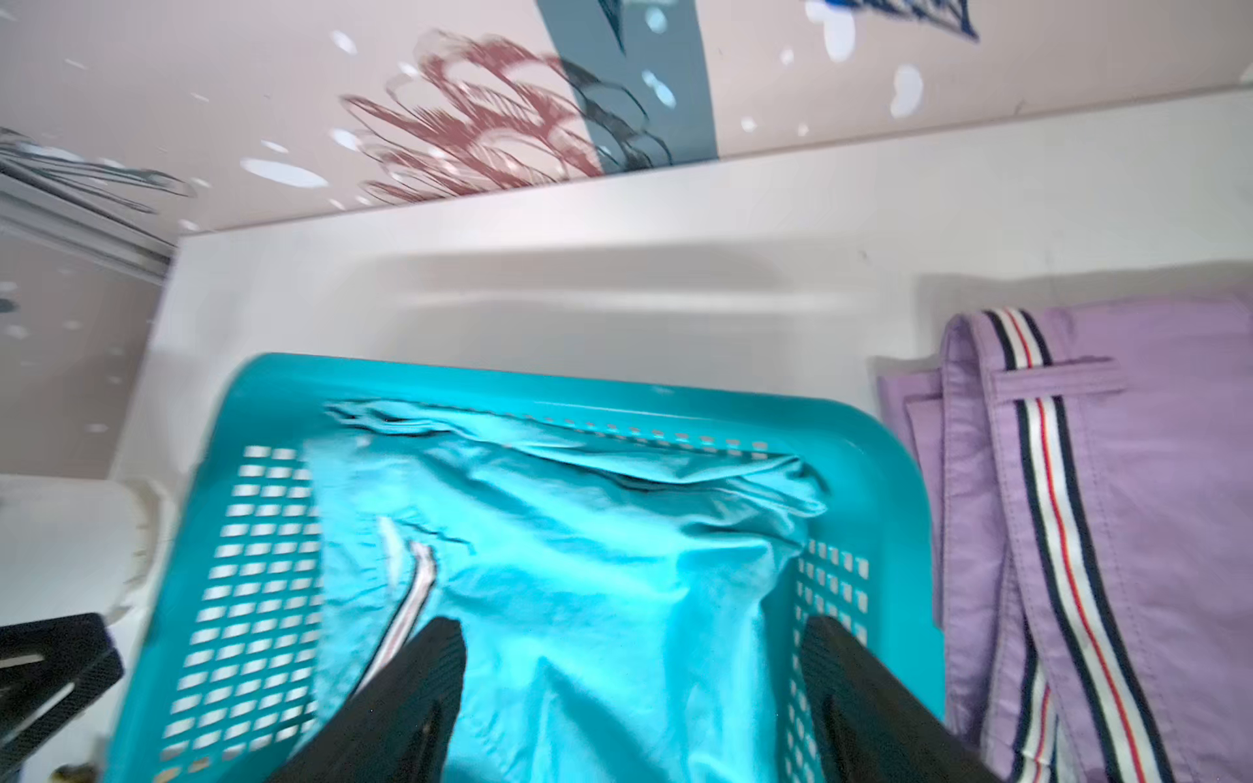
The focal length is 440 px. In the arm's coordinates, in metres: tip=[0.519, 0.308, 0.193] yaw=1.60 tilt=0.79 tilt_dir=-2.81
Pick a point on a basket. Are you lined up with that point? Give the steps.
Basket: at (219, 699)
Where the gripper would land if it went straight down: (703, 578)
Error right in the picture ≈ -0.258 m
Error up in the picture ≈ -0.063 m
Picture right, in the arm's axes = (cos(yaw), sin(yaw)) = (cos(1.60), sin(1.60)) = (-0.029, 1.000)
Picture up, in the arm's axes = (-sin(yaw), cos(yaw)) = (-1.000, -0.029)
Move = error right * picture right + error up * picture up = -0.258 * (-0.029, 1.000) + (-0.063) * (-1.000, -0.029) = (0.070, -0.256) m
Goal = tip + move = (0.519, 0.308) + (0.070, -0.256) = (0.589, 0.052) m
Distance to move = sqrt(0.070^2 + (-0.256)^2) = 0.265 m
Lined up (within 0.02 m)? 0.265 >= 0.02, so no
